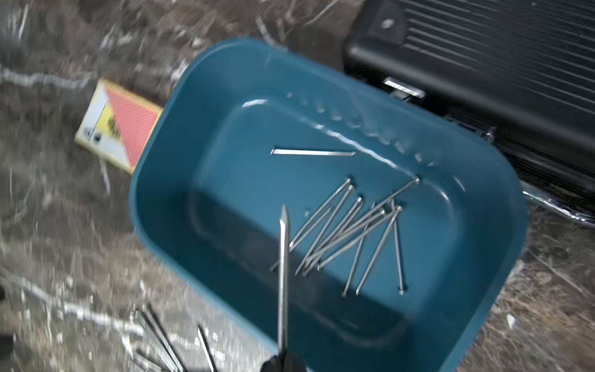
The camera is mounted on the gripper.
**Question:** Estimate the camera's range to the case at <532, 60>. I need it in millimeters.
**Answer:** 175

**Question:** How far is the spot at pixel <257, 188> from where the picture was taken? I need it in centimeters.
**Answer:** 26

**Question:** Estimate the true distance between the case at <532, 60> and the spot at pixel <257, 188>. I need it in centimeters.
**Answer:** 20

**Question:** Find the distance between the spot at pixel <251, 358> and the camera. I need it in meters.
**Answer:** 0.24

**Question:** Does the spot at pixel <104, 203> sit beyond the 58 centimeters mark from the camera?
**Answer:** no

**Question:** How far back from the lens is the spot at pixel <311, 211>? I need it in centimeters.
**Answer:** 24

